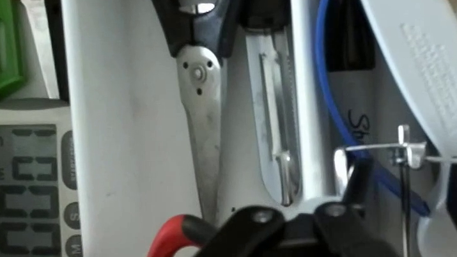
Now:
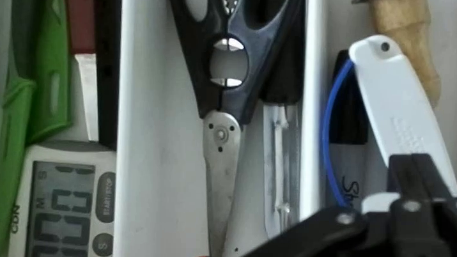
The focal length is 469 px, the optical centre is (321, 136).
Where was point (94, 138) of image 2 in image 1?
[54, 94]
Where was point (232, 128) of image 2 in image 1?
[210, 63]
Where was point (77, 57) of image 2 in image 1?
[23, 0]
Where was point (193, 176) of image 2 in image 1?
[173, 127]
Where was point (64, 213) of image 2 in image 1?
[29, 183]
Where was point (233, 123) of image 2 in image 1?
[211, 57]
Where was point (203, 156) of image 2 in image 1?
[181, 101]
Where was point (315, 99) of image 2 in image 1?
[304, 13]
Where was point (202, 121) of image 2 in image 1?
[175, 60]
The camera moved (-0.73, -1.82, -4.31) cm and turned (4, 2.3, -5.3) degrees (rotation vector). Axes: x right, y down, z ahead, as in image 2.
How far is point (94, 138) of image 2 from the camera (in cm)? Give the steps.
Match in image 1: (54, 94)
Lens distortion: small
With the camera's turn undone = (54, 94) rotated by (-4, -2.3, 5.3) degrees = (34, 100)
Parallax in x = 34 − 94 = -60 px
Pixels from centre = 34 − 321 = -287 px
Depth = (focal length × move right − pixels from centre × move ahead) ÷ parallax = (469 × (-0.73) − (-287) × (-4.31)) ÷ (-60) = (-342.37 − 1236.97) ÷ (-60) = -1579.34 ÷ (-60) = 26.3 cm
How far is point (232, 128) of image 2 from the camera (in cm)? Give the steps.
Match in image 1: (210, 63)
Lens distortion: small
With the camera's turn undone = (210, 63) rotated by (-4, -2.3, 5.3) degrees = (197, 85)
Parallax in y = 85 − 128 = -43 px
Pixels from centre = 85 − 136 = -51 px
Depth = (focal length × move down − pixels from centre × move ahead) ÷ parallax = (469 × (-1.82) − (-51) × (-4.31)) ÷ (-43) = (-853.58 − 219.81) ÷ (-43) = -1073.39 ÷ (-43) = 25.0 cm
